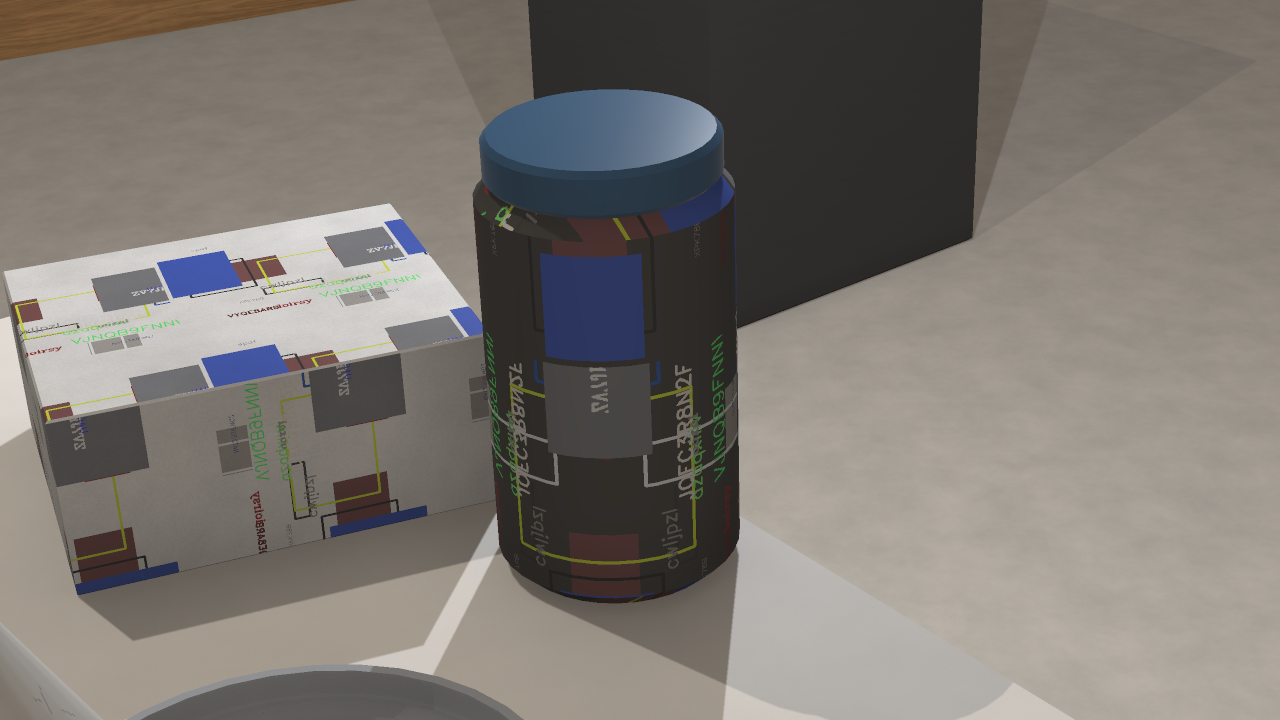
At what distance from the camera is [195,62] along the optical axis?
3.249m

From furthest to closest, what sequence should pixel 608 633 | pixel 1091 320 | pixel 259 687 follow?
pixel 1091 320 > pixel 608 633 > pixel 259 687

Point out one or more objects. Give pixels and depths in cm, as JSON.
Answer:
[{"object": "box", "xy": [249, 392], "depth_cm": 66.1}]

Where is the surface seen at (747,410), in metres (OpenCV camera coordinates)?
(0.113, 0.053, 2.147)

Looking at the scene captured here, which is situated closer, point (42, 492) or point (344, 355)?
point (344, 355)

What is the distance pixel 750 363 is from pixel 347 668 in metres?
1.691

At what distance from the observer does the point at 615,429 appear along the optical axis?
0.619m

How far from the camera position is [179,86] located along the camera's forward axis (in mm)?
3147

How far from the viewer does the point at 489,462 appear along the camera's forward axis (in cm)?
70.7

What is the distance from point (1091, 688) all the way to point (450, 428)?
3.674ft

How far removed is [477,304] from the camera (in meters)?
2.404

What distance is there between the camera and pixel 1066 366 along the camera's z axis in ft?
7.256

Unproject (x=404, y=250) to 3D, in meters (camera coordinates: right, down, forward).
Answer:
(-0.087, -0.040, 0.750)

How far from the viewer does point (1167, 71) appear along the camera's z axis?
305.4cm

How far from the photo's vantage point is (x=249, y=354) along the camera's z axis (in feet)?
2.222

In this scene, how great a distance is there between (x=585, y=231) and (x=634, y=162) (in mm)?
25

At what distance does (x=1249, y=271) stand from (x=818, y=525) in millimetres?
775

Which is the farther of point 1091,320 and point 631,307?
point 1091,320
